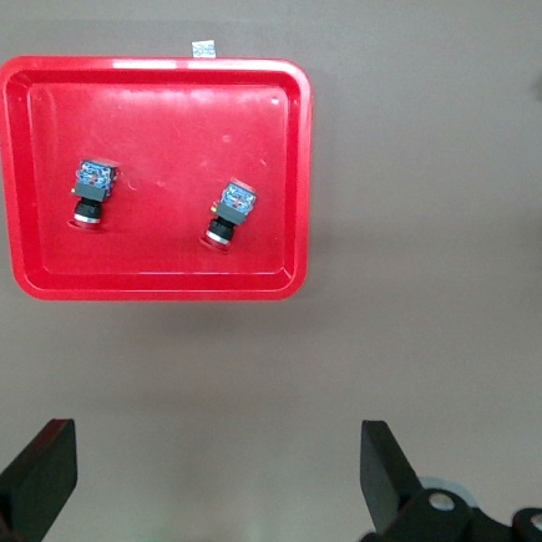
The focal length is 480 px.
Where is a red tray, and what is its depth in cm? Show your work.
Pixel: (185, 125)
Opposite edges: (4, 178), (308, 178)
Size in pixels = 308 - 4 = 304 px
True size ≈ 32.9 cm
Depth = focal length · true size / size in pixels = 480 · 32.9 / 304 = 51.9 cm
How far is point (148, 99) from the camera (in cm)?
52.8
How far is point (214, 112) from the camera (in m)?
0.53
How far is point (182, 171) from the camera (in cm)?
54.8
